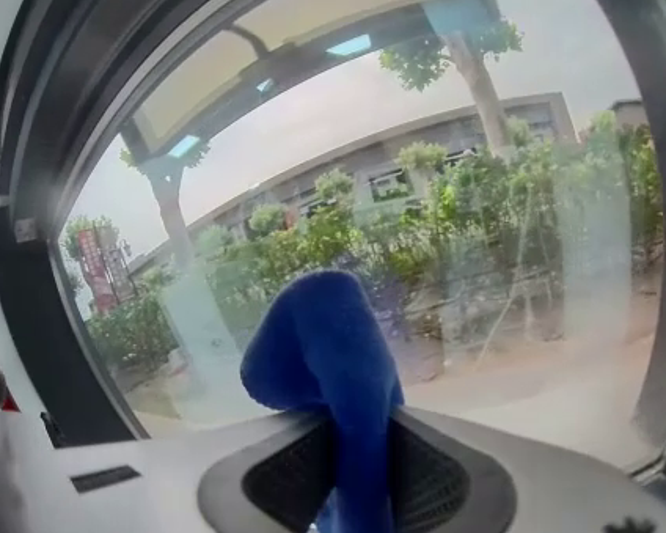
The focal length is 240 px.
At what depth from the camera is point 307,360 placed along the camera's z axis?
0.319 ft

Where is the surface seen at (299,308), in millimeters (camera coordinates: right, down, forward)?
(-15, 18, 101)

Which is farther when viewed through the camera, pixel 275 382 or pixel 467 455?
pixel 275 382

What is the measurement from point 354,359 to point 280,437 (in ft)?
0.13

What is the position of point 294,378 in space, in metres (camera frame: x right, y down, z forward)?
(-0.019, 0.052, 0.104)

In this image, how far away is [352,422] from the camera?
79 millimetres

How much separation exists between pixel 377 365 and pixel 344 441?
0.03 m

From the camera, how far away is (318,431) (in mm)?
77

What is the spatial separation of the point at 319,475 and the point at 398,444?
3.6 cm

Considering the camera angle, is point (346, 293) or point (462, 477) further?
point (346, 293)

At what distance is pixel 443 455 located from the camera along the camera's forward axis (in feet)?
0.17

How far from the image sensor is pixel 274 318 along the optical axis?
0.349 feet

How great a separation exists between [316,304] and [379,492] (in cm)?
8.8

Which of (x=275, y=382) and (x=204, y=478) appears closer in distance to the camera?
(x=204, y=478)

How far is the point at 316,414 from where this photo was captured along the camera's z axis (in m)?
0.09

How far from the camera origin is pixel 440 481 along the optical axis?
5.0cm

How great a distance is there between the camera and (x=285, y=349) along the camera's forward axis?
104mm

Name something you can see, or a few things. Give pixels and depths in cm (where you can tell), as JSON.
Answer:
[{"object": "blue cloth", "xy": [332, 404], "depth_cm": 8.6}, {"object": "window glass", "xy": [487, 231]}]
